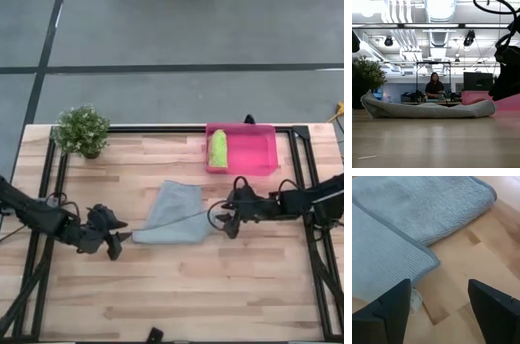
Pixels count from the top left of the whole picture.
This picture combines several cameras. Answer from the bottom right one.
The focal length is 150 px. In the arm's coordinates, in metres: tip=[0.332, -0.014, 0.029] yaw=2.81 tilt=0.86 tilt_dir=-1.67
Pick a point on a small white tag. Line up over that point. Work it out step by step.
Small white tag: pixel (415, 301)
Going straight down, the gripper lands at: (450, 298)
Offset right in the image ≈ -0.033 m
Offset up in the image ≈ -0.003 m
Image right, in the arm's axes = (cos(yaw), sin(yaw)) = (cos(2.81), sin(2.81)) = (-0.946, 0.326)
Image up, in the arm's axes = (-sin(yaw), cos(yaw)) = (-0.326, -0.946)
Move = offset right × image right + offset up × image up = -0.033 × (-0.946, 0.326) + (-0.003) × (-0.326, -0.946) = (0.032, -0.008) m
Target = tip + move = (0.332, -0.014) + (0.032, -0.008) = (0.364, -0.022) m
Distance to move = √(0.032² + (-0.008)²) = 0.033 m
Lined up already (within 0.02 m)? 0.033 ≥ 0.02, so no
